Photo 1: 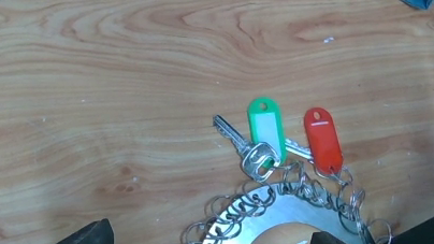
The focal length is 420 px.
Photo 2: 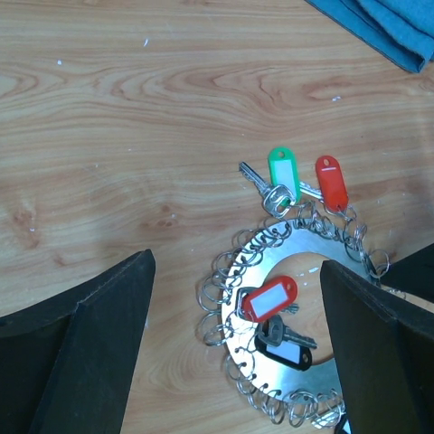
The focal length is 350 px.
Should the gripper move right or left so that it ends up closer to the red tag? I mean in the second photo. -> right
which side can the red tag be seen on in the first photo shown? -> right
